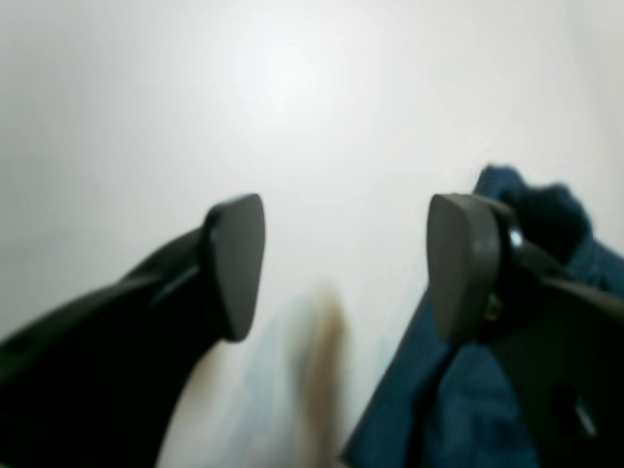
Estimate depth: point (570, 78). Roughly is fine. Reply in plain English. The depth is 23 cm.
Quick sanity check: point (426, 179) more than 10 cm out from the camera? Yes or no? yes
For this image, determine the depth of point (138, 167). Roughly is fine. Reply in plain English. Depth: 17 cm.
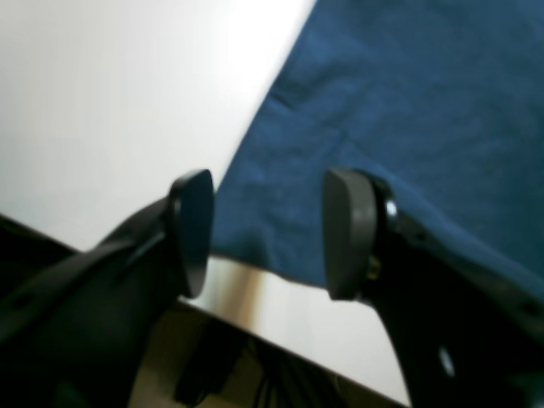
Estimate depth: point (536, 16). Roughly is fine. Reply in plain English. The depth is 21 cm.
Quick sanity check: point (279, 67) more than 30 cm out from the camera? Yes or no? no
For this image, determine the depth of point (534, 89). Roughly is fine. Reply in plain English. Depth: 22 cm.
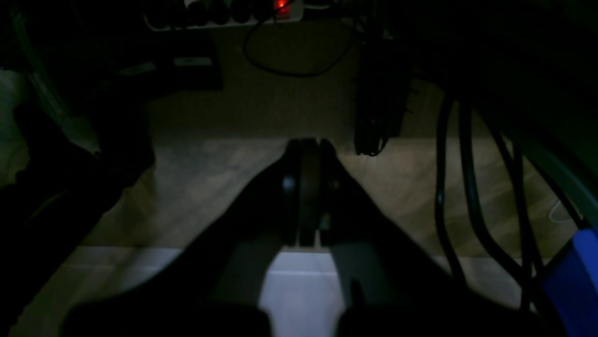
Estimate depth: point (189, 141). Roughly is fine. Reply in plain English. The depth is 74 cm.
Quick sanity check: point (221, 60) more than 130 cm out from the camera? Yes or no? no
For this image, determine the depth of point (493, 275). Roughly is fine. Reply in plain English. Depth: 95 cm.
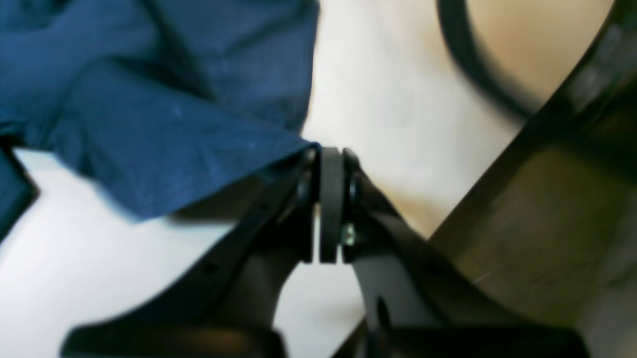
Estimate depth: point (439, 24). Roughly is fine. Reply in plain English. The depth is 26 cm.
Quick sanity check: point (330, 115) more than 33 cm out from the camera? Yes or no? no
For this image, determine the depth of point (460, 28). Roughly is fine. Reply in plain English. Depth: 27 cm.
